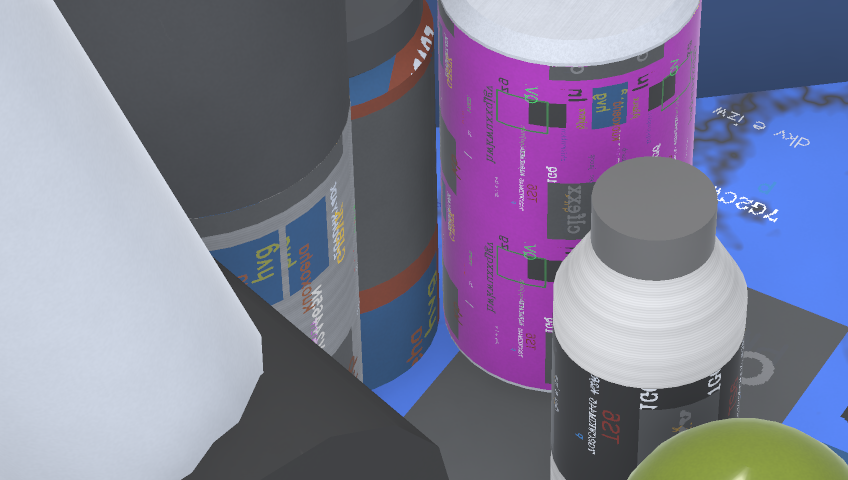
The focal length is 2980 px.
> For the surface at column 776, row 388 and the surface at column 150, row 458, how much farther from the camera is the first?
26.0 cm
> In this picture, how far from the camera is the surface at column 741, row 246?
84.3 cm
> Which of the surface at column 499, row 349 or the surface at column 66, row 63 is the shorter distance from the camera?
the surface at column 66, row 63
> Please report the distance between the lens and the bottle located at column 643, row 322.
71.1 cm
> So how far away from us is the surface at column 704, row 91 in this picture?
88.9 cm
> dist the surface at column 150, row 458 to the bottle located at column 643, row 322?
19.8 cm
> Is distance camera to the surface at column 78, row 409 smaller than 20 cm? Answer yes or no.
no
